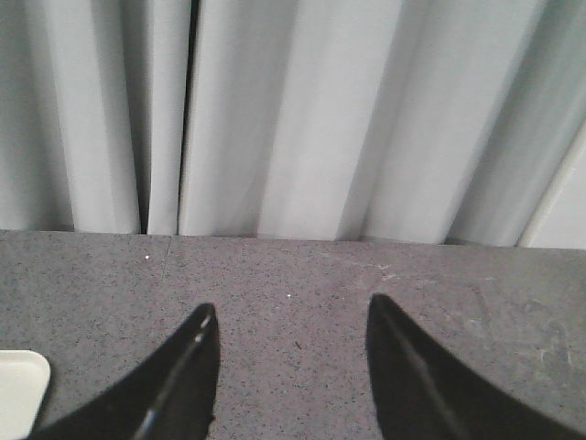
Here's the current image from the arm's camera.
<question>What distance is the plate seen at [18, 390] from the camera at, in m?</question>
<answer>0.434 m</answer>
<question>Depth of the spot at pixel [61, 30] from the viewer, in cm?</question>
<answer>48.4 cm</answer>
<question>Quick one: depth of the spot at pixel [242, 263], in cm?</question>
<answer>62.0 cm</answer>
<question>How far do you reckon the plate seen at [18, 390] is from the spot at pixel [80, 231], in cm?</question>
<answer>25.9 cm</answer>
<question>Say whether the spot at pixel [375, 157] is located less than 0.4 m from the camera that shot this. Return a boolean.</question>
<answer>False</answer>
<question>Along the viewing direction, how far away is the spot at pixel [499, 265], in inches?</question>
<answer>27.0 in</answer>
